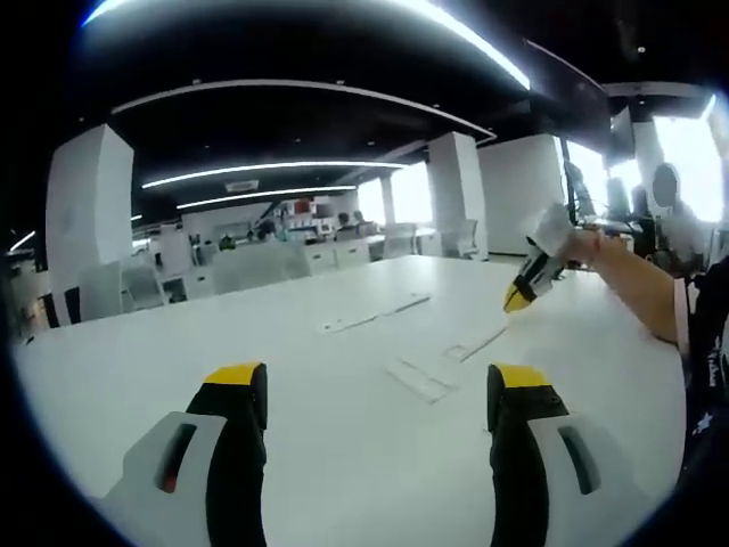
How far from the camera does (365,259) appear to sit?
311.7cm

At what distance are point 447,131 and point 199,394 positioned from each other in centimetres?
554.1

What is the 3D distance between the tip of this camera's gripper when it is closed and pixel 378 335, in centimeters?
31.5

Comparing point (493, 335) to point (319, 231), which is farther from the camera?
point (319, 231)

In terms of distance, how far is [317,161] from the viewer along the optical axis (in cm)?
496.3

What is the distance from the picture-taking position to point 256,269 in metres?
1.075

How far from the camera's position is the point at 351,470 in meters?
0.154

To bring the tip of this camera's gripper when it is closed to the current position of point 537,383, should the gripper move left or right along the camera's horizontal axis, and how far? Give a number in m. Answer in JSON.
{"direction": "right", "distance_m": 0.074}

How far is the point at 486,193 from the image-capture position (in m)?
4.820

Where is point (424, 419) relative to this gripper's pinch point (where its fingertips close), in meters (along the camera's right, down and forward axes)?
(0.056, 0.105, 0.087)

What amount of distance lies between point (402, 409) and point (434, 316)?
283mm

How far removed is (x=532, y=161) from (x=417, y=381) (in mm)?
5407

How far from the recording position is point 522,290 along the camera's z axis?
368 millimetres

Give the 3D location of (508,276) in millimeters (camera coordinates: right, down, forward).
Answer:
(464, 21, 733)

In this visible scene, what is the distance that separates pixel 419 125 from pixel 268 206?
12.858 feet

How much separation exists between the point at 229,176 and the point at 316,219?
2.353 meters

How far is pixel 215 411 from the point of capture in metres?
0.060

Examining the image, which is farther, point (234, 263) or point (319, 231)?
point (319, 231)

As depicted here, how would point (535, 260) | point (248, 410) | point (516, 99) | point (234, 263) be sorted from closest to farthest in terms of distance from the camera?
1. point (248, 410)
2. point (535, 260)
3. point (234, 263)
4. point (516, 99)

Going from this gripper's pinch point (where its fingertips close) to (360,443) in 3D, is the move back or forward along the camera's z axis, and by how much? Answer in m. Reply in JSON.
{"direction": "forward", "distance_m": 0.063}

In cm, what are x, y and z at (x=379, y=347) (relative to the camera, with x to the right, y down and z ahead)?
(1.1, 12.8, 38.8)

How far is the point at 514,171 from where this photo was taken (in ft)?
13.863

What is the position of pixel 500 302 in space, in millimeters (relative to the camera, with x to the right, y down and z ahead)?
(301, 76, 509)

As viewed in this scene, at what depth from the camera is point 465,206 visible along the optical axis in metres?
4.281

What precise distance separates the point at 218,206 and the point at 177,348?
581.2 cm

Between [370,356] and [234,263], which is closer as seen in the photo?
[370,356]

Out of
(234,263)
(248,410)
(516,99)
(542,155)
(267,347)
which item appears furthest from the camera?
(542,155)
